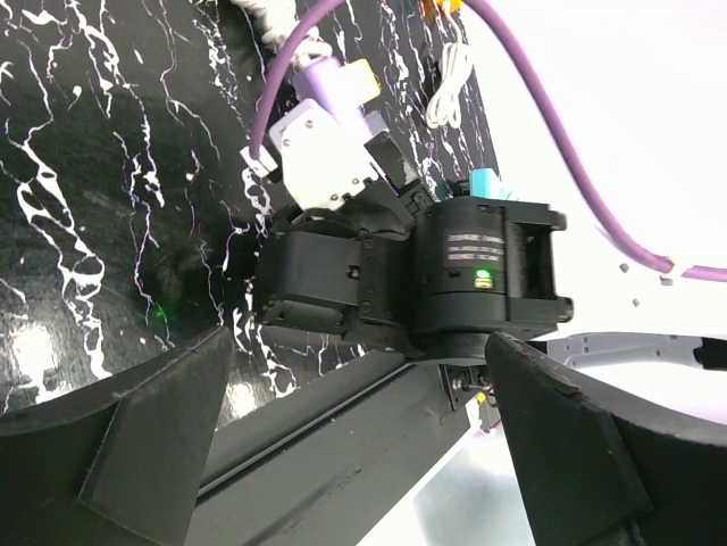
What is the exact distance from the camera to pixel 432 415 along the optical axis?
21.33 inches

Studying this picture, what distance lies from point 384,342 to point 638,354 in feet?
0.900

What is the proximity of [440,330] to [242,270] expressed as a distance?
0.692 ft

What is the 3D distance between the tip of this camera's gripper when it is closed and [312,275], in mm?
93

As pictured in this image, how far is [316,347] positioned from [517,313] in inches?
9.68

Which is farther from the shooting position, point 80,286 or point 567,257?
point 80,286

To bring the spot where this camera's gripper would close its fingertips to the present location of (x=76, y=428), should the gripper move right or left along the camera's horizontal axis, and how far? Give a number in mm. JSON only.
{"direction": "left", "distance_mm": 43}

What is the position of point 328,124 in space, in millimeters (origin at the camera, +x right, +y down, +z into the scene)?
(-25, -103, 299)

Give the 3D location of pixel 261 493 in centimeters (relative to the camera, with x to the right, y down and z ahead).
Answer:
(-8.3, 17.4, 35.5)

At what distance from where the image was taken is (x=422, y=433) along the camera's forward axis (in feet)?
1.716

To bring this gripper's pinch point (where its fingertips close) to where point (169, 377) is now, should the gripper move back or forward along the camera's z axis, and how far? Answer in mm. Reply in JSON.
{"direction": "back", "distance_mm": 50}

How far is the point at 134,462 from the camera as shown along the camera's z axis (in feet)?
0.281

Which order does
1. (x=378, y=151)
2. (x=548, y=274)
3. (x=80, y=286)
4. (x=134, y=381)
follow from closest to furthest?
1. (x=134, y=381)
2. (x=548, y=274)
3. (x=80, y=286)
4. (x=378, y=151)

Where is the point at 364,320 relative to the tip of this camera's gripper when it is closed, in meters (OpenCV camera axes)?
(0.001, 0.005, 0.098)

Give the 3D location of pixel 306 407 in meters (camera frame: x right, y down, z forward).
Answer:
(-0.055, 0.121, 0.410)

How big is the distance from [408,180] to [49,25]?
26.9 cm

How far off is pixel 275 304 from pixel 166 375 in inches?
5.70

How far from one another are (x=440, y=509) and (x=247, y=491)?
0.282 m

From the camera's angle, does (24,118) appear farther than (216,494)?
No

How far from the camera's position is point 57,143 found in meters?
0.284

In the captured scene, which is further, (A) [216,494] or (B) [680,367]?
(B) [680,367]

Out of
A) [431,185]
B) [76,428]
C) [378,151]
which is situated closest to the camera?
[76,428]

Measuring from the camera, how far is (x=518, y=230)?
0.229m

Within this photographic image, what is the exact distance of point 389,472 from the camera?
0.470 m

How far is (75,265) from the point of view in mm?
281

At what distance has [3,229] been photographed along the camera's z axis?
0.842ft

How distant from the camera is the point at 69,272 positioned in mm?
279
